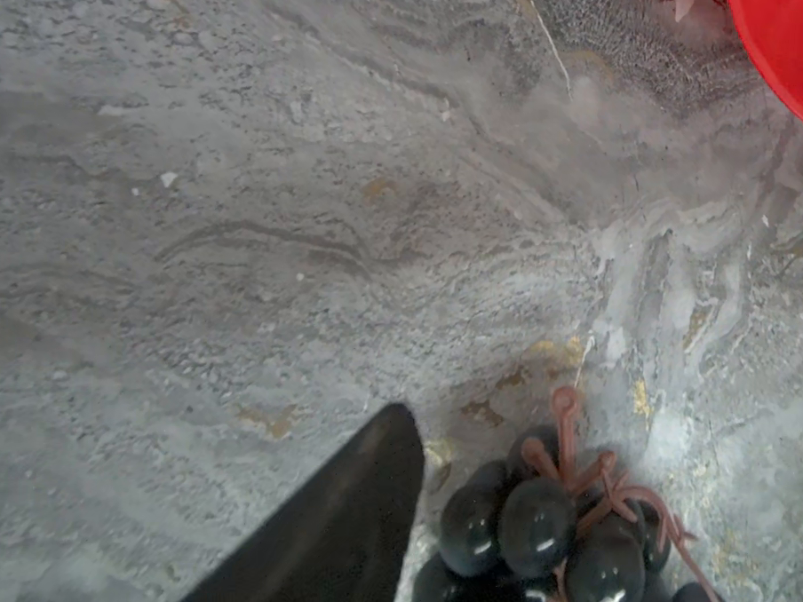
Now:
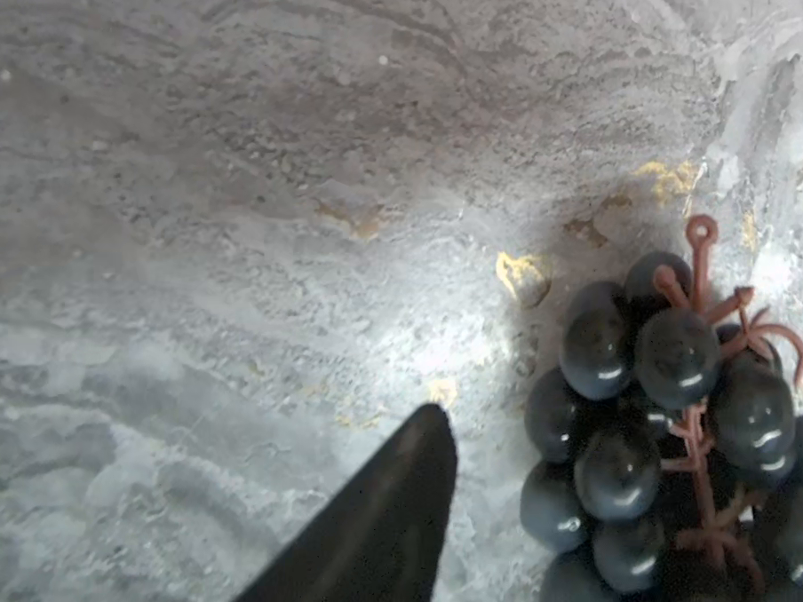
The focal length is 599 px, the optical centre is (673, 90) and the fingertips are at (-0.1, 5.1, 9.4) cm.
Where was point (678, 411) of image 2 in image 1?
[547, 583]
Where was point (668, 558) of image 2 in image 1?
out of view
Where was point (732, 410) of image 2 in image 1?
[581, 572]
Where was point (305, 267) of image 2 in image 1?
[223, 470]
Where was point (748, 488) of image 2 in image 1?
out of view
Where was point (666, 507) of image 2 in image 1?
out of view
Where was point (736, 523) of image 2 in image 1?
out of view
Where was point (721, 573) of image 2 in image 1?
out of view
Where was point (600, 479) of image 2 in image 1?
out of view
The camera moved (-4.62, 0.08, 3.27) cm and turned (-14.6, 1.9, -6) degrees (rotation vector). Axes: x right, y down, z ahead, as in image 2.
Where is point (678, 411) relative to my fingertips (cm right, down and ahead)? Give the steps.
In image 1: (547, 583)
Lens distortion: small
Without the rotation = (547, 583) rotated by (14.6, -1.9, 6) degrees = (510, 357)
Parallax in x = 510 − 678 = -168 px
Pixels from centre = 510 − 673 = -163 px
Depth = (focal length × move right − pixels from centre × move ahead) / parallax = (599 × (-4.62) − (-163) × 3.27) / (-168) = (-2767.38 − (-533.01)) / (-168) = -2234.37 / (-168) = 13.3 cm
Right of the camera ≈ 0.1 cm
Down from the camera ≈ 6.7 cm
From the fingertips = (right, down, depth) − fingertips = (0.1, 6.7, 13.3) − (-0.1, 5.1, 9.4) = (0.2, 1.6, 3.9) cm
Would closing now pinch that exact spot? no
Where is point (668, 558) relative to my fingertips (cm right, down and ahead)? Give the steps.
In image 1: out of view, so can't triangulate
Depth by eye ≈ 13.1 cm
Right of the camera ≈ -0.1 cm
Down from the camera ≈ 9.6 cm
From the fingertips = (right, down, depth) − fingertips = (-0.1, 9.6, 13.1) − (-0.1, 5.1, 9.4) = (0.0, 4.5, 3.7) cm
Would closing now pinch that exact spot? no
